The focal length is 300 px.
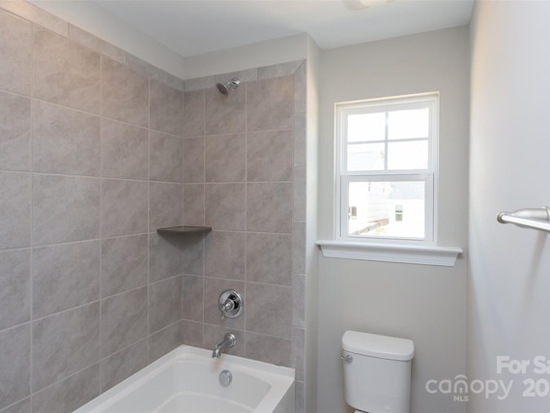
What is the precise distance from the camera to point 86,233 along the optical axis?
155 cm

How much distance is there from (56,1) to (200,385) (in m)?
2.23

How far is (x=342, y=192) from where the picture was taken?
2.04 metres

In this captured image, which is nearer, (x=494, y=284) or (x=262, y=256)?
(x=494, y=284)

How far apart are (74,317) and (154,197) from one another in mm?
763

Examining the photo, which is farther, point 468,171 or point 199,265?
point 199,265

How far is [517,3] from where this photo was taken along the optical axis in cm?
80

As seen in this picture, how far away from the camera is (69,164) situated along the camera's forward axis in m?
1.48

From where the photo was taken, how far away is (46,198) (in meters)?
1.39

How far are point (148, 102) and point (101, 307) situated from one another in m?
1.21

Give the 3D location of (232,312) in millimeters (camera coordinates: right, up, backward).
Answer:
(-275, -695, -1985)

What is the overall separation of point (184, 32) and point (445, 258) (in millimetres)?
2047

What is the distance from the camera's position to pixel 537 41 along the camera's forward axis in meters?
0.67

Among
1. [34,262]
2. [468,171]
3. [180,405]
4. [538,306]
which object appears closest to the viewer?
[538,306]

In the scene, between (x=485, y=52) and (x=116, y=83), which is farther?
(x=116, y=83)

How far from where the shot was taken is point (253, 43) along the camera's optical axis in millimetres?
1942

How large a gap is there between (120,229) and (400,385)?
1757mm

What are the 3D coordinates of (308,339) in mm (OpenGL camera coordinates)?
(210, -813, -1845)

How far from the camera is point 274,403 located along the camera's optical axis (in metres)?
1.59

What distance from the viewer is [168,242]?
80.4 inches

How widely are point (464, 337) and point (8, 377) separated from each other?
7.18ft

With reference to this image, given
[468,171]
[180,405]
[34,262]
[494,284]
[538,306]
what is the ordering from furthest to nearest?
[180,405] > [468,171] > [34,262] > [494,284] > [538,306]

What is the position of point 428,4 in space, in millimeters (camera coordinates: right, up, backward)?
(788, 1034, -1513)
